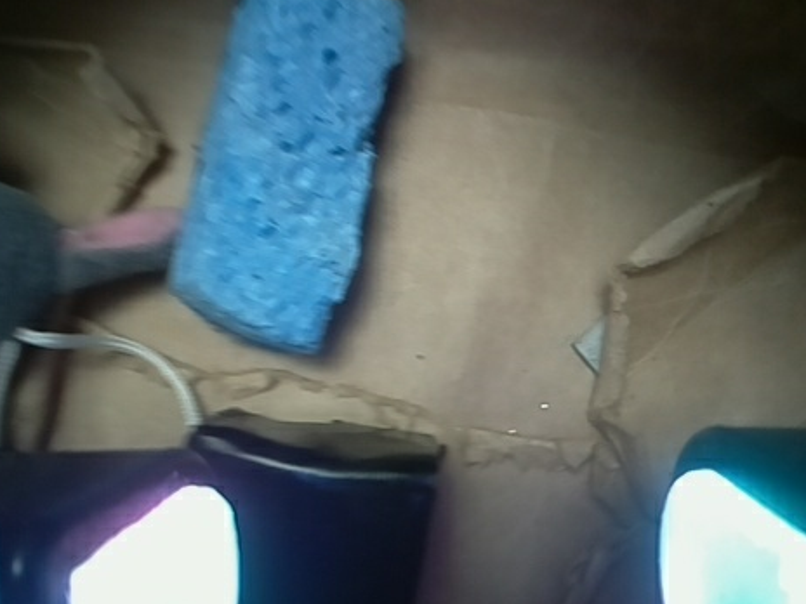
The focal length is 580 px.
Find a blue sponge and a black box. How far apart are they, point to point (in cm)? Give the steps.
Blue sponge: pixel (292, 141), depth ≈ 9.4 cm
Black box: pixel (334, 547), depth ≈ 8.4 cm
Gap in the image plane ≈ 6.3 cm
Depth gap = 9.4 - 8.4 = 1.0 cm
Distance = √(gap in the image plane² + depth gap²) = √(6.3² + 1.0²) = 6.4 cm
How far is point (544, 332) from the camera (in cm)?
11.1
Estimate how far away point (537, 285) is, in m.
0.112
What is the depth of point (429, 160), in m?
0.115
